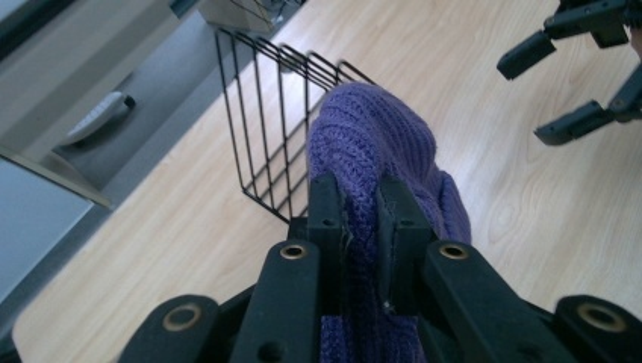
In this image, which is closer: the spot at pixel (x=153, y=161) or the spot at pixel (x=193, y=212)? Answer in a sentence.

I'd say the spot at pixel (x=193, y=212).

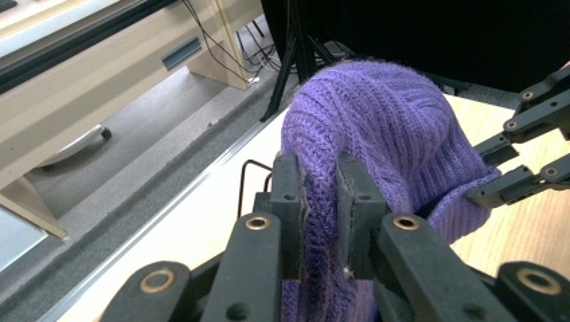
In this image, which is closer: the spot at pixel (x=241, y=203) or the spot at pixel (x=292, y=220)? Answer in a sentence.

I'd say the spot at pixel (x=292, y=220).

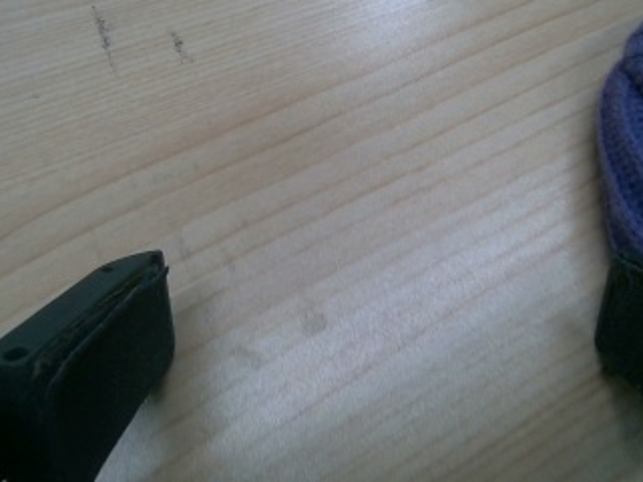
In this image, which is closer: the spot at pixel (x=77, y=308) or the spot at pixel (x=260, y=426)? Answer in a sentence.

I'd say the spot at pixel (x=77, y=308).

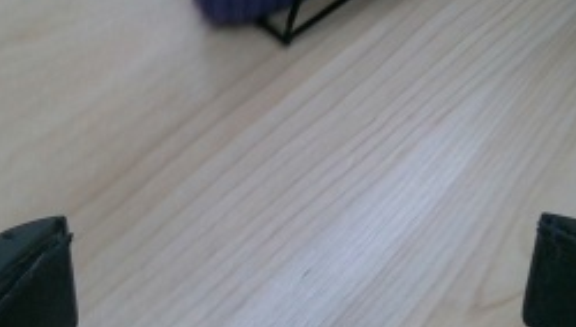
In this image, which is closer: the spot at pixel (x=471, y=236) or the spot at pixel (x=38, y=37)? Answer in a sentence.

I'd say the spot at pixel (x=471, y=236).

